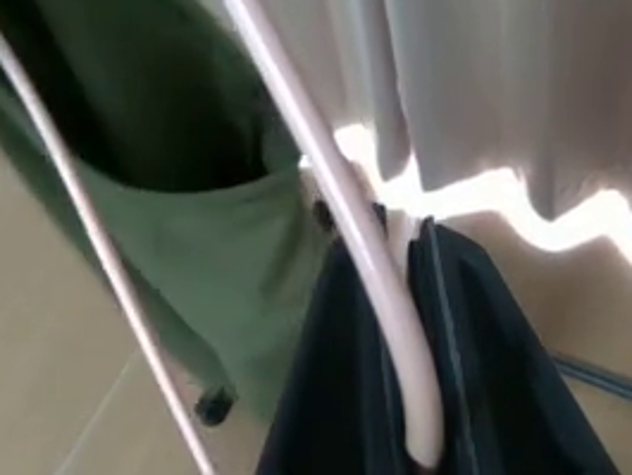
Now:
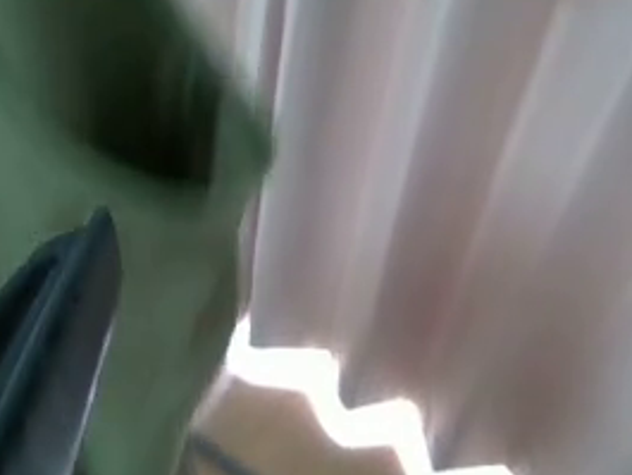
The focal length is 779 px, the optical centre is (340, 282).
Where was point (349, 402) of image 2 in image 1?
[547, 213]
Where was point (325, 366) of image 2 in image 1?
[510, 187]
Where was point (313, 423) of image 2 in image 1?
[514, 237]
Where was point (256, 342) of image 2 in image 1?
[428, 186]
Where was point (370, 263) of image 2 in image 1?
[532, 59]
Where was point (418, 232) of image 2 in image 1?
[581, 6]
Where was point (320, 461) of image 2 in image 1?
[535, 280]
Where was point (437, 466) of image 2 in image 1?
out of view
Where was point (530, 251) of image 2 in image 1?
out of view
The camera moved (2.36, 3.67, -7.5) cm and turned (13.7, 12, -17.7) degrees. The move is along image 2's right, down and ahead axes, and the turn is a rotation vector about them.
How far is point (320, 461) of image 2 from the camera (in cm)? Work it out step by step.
Match in image 1: (535, 280)
Lens distortion: small
Without the rotation = (535, 280) rotated by (-13.7, -12, 17.7) degrees = (336, 500)
Shift in y = 500 - 461 = 39 px
Pixels from centre = 500 - 282 = 218 px
Depth = (focal length × move down - pixels from centre × move ahead) / shift = (779 × 3.67 - 218 × (-7.5)) / 39 = (2858.93 - (-1635)) / 39 = 4493.93 / 39 = 115.2 cm
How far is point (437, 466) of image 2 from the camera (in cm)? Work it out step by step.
Match in image 1: out of view, so can't triangulate
Estimated depth ≈ 115.7 cm
